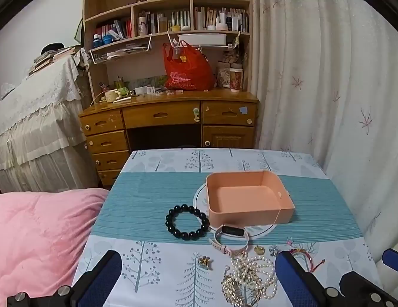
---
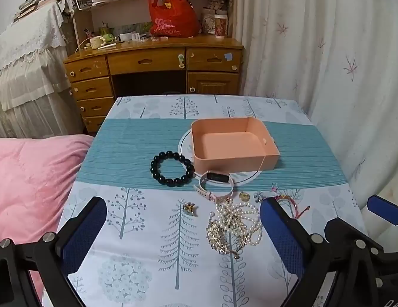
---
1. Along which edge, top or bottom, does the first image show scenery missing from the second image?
top
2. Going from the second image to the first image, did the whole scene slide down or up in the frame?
down
